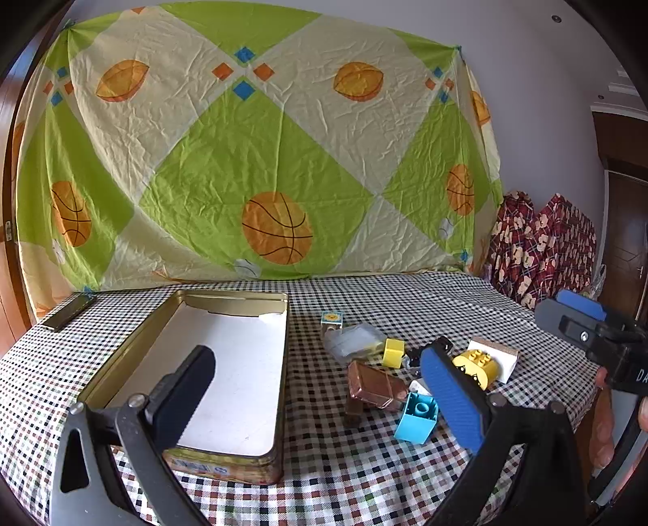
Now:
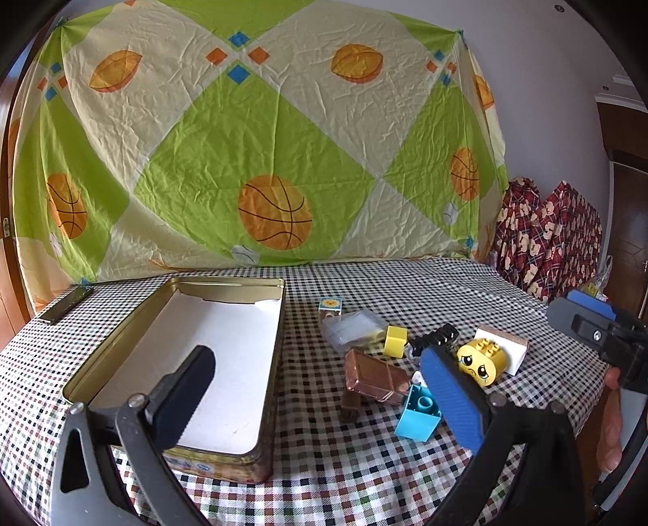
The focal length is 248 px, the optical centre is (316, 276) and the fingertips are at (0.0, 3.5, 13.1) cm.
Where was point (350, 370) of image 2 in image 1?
[353, 380]
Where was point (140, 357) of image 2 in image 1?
[149, 368]
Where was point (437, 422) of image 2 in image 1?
[433, 426]
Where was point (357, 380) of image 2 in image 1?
[360, 388]
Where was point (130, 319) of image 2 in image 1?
[139, 330]
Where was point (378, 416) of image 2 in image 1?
[379, 422]
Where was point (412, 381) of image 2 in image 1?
[409, 389]
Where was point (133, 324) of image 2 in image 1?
[141, 336]
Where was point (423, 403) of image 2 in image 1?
[420, 409]
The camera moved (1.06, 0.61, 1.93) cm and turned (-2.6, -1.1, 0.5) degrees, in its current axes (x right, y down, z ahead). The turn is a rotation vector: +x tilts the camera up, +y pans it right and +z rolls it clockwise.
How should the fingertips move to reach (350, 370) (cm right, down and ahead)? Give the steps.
Same point in image 1: (353, 380)
Lens distortion: small
Without the rotation = (353, 380) rotated by (2.6, 1.1, -0.5) degrees = (358, 367)
Disparity in x = 358 − 350 = 8 px, too small to triangulate
Depth ≈ 20.4 cm
Right of the camera ≈ 3.0 cm
Down from the camera ≈ 8.2 cm
Offset = (right, down, depth) − fingertips = (3.0, 8.2, 20.4) − (0.0, 3.5, 13.1) = (3.0, 4.7, 7.3) cm
If I closed now, would that point be between the fingertips? no
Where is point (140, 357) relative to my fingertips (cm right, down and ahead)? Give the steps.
Same point in image 1: (149, 368)
Lens distortion: too large to triangulate
Depth ≈ 23.5 cm
Right of the camera ≈ -21.5 cm
Down from the camera ≈ 9.9 cm
Offset = (right, down, depth) − fingertips = (-21.5, 9.9, 23.5) − (0.0, 3.5, 13.1) = (-21.5, 6.4, 10.4) cm
If I closed now, would that point be between the fingertips? no
